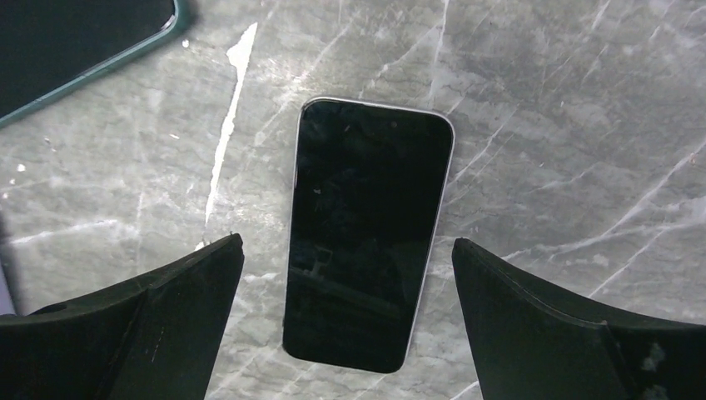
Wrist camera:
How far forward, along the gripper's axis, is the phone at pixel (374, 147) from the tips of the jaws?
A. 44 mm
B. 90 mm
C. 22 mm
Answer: A
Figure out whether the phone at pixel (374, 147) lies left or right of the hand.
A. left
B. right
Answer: B
